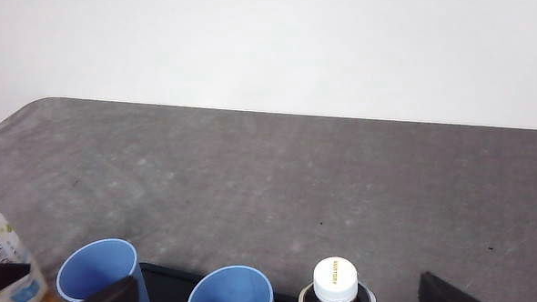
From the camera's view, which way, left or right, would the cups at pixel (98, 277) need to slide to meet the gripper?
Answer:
Right.
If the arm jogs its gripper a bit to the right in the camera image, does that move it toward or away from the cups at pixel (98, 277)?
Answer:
Away from.
